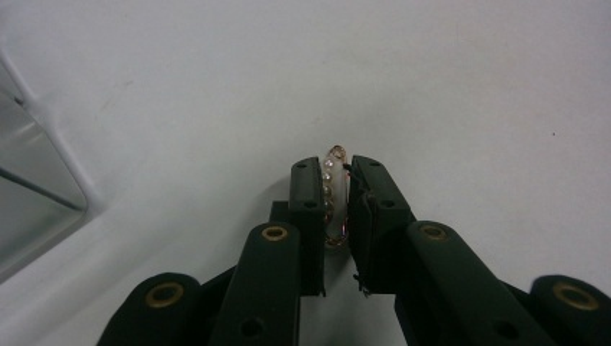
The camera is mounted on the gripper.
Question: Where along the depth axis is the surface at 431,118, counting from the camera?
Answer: Its depth is about 12.8 centimeters.

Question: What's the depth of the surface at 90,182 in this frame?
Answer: The depth is 11.9 centimeters.

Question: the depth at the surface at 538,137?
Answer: Estimated at 12.3 centimeters.

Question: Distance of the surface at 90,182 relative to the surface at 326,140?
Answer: approx 9.3 centimeters

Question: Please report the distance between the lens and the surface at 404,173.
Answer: The surface at 404,173 sits about 11.8 centimeters away.

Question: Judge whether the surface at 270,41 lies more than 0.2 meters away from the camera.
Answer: No.

